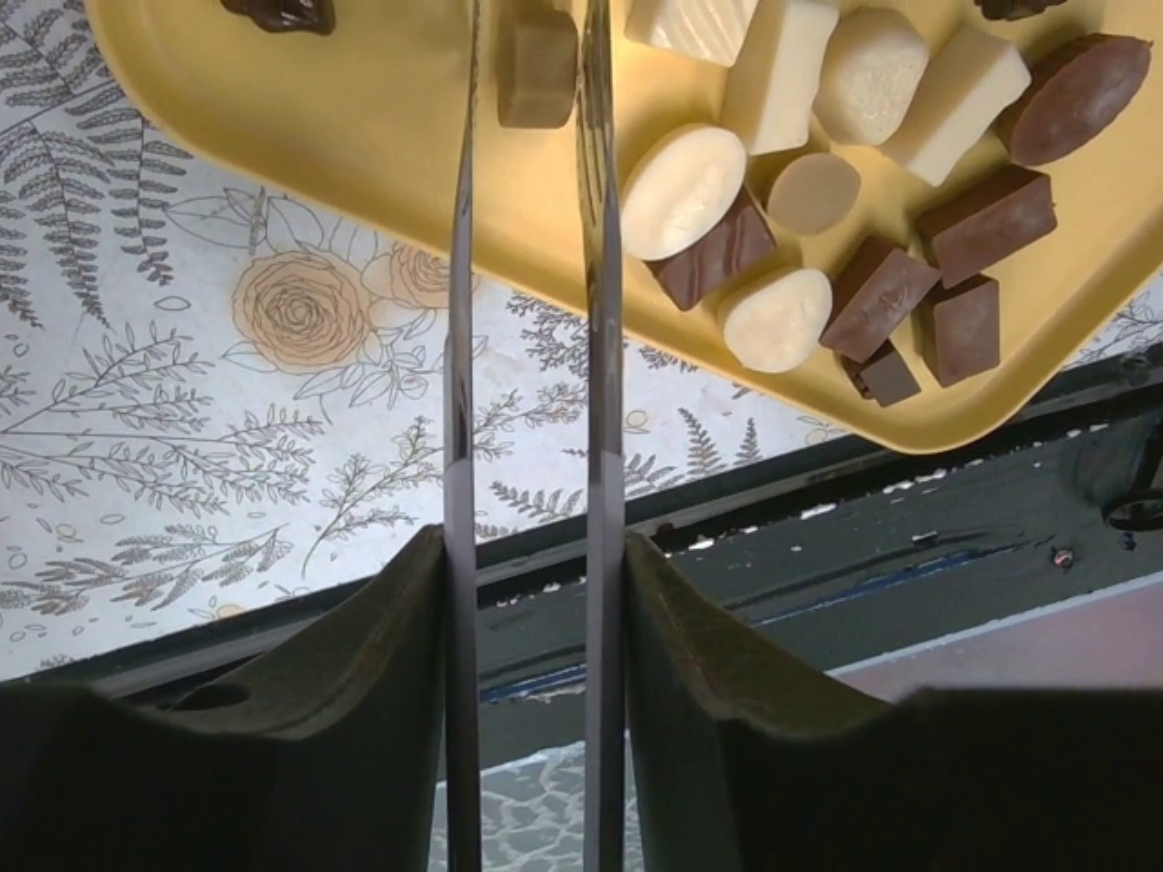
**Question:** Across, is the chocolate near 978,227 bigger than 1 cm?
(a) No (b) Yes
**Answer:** b

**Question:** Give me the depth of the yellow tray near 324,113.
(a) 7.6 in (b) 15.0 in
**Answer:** a

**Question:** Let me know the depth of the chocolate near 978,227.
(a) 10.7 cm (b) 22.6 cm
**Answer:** b

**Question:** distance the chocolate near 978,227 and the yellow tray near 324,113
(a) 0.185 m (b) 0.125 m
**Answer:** a

